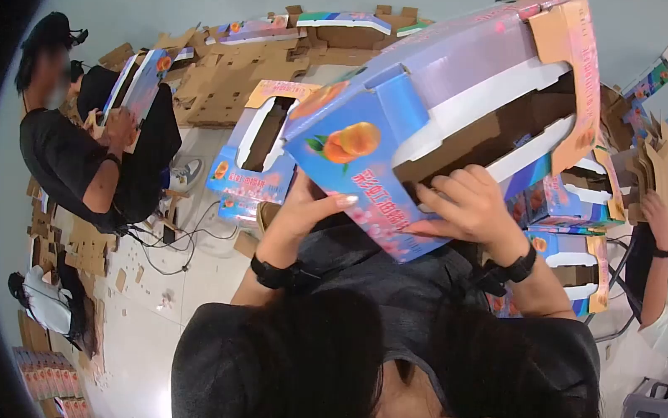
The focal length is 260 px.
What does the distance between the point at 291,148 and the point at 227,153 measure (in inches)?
20.47

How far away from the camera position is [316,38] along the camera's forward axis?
4.061 feet

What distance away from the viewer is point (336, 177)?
0.257 metres

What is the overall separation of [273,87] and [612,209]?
1.106 meters

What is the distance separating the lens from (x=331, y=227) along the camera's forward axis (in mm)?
446

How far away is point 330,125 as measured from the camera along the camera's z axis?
213 mm

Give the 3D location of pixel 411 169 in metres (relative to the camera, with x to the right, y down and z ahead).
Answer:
(0.113, -0.058, 0.361)

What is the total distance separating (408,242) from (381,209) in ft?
0.259

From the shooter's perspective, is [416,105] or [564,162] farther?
[564,162]

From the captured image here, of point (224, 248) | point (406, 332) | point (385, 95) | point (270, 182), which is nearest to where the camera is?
point (385, 95)

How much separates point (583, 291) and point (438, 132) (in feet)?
2.307

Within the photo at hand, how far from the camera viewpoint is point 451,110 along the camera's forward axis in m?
0.216

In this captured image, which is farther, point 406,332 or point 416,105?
point 406,332

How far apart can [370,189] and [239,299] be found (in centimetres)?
24.7

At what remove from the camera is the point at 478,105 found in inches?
8.36

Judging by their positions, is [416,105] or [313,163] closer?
[416,105]

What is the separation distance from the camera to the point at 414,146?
239mm

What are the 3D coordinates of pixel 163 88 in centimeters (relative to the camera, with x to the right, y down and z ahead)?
(-69.5, -46.1, 76.2)

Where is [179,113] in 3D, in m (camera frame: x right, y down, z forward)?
(-0.888, -0.525, 1.177)

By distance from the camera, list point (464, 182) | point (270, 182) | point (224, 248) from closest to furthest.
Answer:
point (464, 182) → point (270, 182) → point (224, 248)

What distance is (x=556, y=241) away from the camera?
0.494m

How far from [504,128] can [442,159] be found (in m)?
0.116

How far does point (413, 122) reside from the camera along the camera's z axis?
21.3cm
